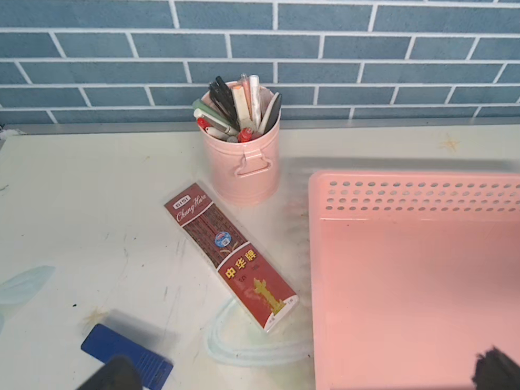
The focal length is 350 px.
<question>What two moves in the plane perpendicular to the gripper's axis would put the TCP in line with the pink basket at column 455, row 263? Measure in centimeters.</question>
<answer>Shift 18.1 centimeters right and 21.1 centimeters down.</answer>
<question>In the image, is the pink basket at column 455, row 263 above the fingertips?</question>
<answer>Yes.</answer>
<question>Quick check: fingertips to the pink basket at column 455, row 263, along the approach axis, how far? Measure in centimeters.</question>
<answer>It's 26.3 centimeters.</answer>
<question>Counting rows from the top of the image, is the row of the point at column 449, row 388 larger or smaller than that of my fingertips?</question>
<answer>The row number is larger for the point at column 449, row 388.</answer>
